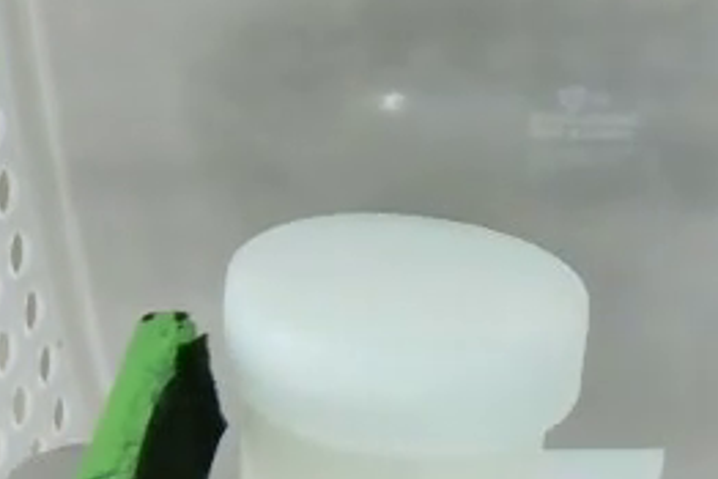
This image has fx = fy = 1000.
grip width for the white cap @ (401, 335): 5.2 centimeters.
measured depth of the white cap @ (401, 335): 13.7 centimeters.
